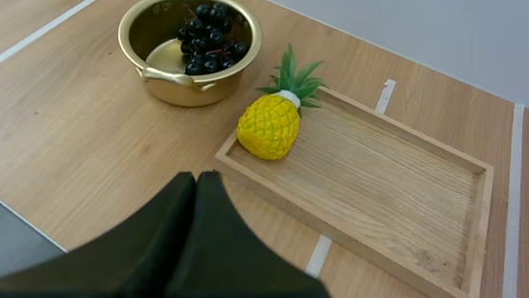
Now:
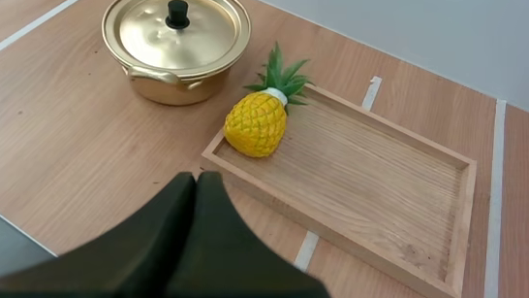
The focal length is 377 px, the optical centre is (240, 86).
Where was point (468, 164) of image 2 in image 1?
[485, 169]
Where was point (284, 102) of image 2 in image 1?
[297, 104]
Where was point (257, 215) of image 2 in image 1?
[269, 217]
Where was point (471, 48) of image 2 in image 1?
[488, 51]
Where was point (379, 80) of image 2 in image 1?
[393, 82]
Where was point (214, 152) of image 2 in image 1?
[227, 154]
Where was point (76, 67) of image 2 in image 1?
[90, 68]
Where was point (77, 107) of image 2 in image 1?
[91, 108]
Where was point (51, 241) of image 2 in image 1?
[67, 240]
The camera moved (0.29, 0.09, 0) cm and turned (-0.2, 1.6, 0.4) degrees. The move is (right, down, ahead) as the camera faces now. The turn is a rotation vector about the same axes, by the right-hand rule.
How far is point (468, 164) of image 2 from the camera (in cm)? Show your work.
In image 1: (485, 169)
Lens distortion: small
With the camera's turn undone = (485, 169) rotated by (0.2, -1.6, -0.4) degrees = (471, 165)
Parallax in x = 471 - 468 = 3 px, too small to triangulate
Depth ~ 41.1 cm
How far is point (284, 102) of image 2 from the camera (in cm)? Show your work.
In image 1: (297, 104)
Lens distortion: small
With the camera's turn undone = (297, 104) rotated by (0.2, -1.6, -0.4) degrees = (286, 102)
Parallax in x = 286 - 284 = 2 px, too small to triangulate
Depth ~ 40.9 cm
